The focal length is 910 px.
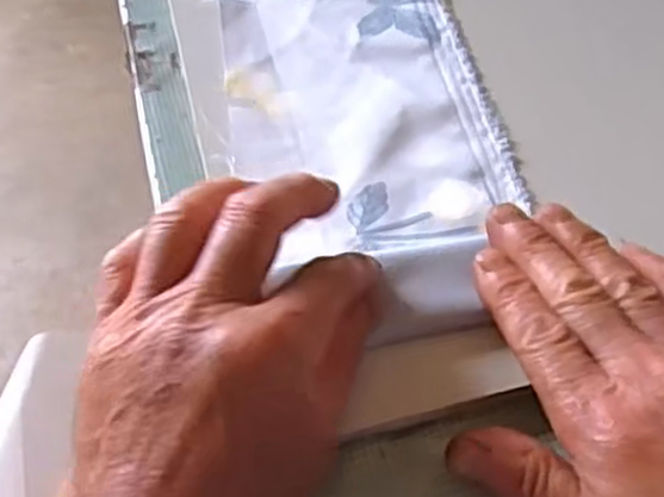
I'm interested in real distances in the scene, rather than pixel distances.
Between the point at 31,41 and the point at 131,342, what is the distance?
4.475 feet

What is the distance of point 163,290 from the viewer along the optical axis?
0.30 metres

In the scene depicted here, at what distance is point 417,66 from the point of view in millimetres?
458

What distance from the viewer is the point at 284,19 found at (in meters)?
0.49

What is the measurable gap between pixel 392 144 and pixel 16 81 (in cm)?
118.9

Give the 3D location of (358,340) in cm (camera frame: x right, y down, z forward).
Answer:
(1.0, 3.2, 33.6)

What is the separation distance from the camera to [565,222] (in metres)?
0.36

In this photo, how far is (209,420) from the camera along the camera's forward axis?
0.27 meters

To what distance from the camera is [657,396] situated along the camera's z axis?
296 mm

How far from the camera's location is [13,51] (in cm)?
150.6

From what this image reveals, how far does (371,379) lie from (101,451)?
100mm

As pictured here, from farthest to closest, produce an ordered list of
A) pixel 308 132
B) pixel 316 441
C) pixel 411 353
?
pixel 308 132 → pixel 411 353 → pixel 316 441

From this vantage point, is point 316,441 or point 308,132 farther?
point 308,132

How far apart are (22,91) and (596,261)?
127.4 cm

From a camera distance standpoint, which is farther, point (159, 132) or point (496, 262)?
point (159, 132)

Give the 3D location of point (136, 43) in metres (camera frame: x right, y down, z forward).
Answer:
(-0.109, -0.115, 0.497)

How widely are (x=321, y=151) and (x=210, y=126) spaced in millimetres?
58

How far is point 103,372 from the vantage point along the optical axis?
0.967ft

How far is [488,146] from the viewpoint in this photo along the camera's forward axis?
1.377 feet

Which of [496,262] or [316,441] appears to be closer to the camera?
[316,441]

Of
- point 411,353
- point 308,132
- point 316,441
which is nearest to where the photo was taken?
point 316,441

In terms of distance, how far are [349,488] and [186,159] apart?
0.590ft

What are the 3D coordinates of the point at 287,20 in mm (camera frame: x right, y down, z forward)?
(-24, -125, 486)
